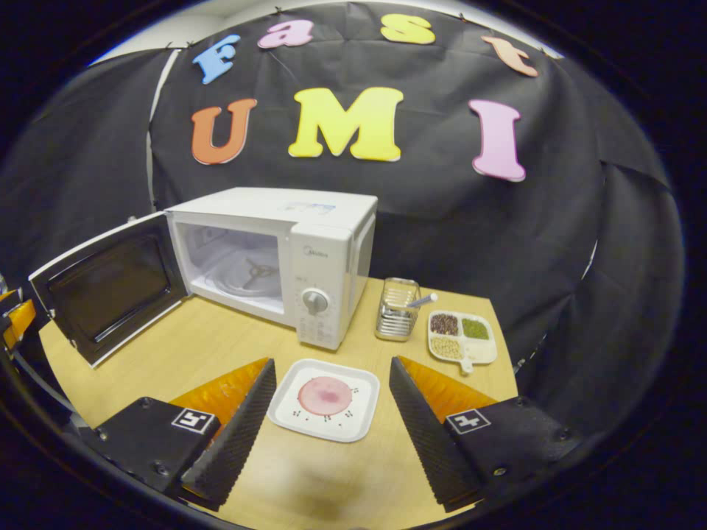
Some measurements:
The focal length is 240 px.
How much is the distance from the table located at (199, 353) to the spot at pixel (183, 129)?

102.9 cm

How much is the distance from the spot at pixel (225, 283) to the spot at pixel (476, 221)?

71.0 cm

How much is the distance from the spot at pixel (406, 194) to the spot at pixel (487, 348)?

50.8 cm

